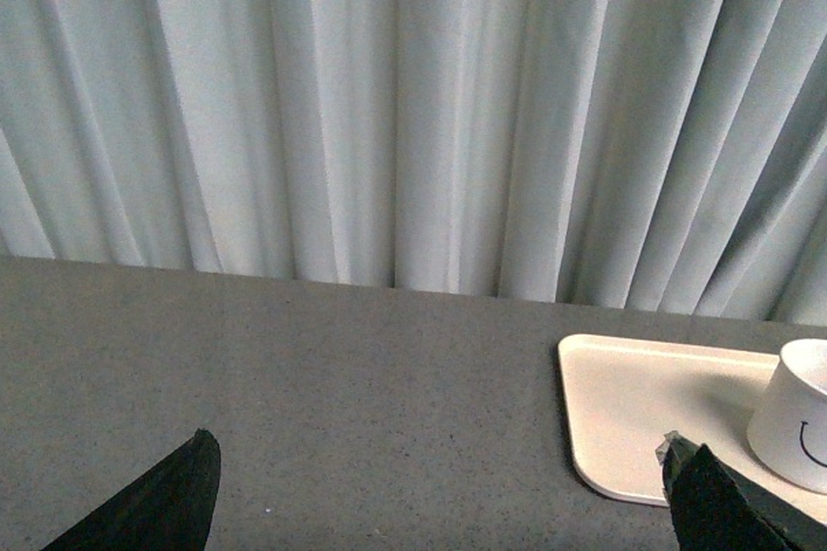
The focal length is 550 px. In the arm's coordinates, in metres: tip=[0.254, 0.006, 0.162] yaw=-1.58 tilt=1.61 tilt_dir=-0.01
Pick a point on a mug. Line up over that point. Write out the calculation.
Mug: pixel (798, 415)
Spot straight below the gripper: below the picture
Error right in the picture: about 0.291 m
Error up in the picture: about 0.237 m
Picture right, in the arm's axes = (cos(yaw), sin(yaw)) = (cos(-1.58), sin(-1.58)) = (-0.009, -1.000)
Picture up, in the arm's axes = (-sin(yaw), cos(yaw)) = (1.000, -0.009)
Move = error right * picture right + error up * picture up = 0.291 * (-0.009, -1.000) + 0.237 * (1.000, -0.009) = (0.234, -0.293) m
Goal = tip + move = (0.254, 0.006) + (0.234, -0.293) = (0.488, -0.287) m
Length of the move = sqrt(0.234^2 + (-0.293)^2) = 0.375 m
Lined up to begin with (within 0.02 m)? 0.375 >= 0.02, so no
